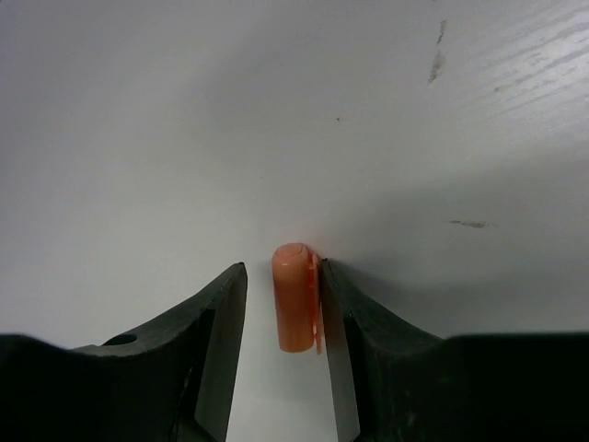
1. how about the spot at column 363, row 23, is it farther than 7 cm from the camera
Yes.
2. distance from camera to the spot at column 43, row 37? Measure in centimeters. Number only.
24.5
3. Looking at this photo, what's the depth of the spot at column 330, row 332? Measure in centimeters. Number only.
11.2
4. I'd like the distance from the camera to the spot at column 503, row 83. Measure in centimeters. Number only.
10.5
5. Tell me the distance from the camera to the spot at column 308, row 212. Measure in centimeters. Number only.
15.1
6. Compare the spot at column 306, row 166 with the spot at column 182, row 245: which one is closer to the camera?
spot at column 306, row 166
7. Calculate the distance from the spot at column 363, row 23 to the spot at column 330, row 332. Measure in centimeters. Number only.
10.4
